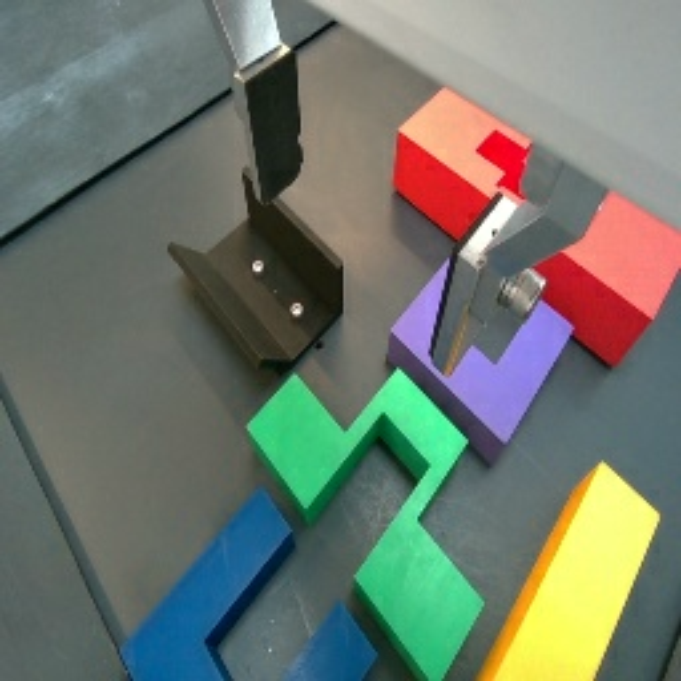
1. Straight-line distance, pixel column 469, row 416 to pixel column 25, row 264? I need it in m.
0.399 m
2. Pixel column 158, row 615 is how far from the camera? I need it in m.
0.228 m
3. What's the distance from my viewpoint to pixel column 283, row 240? I need it in m.
0.357 m
4. Along the viewing direction, how far away is pixel column 424, row 408? I need it in m.
0.283 m
5. Let me know the depth of pixel column 469, row 416. I need it in m.
0.287 m
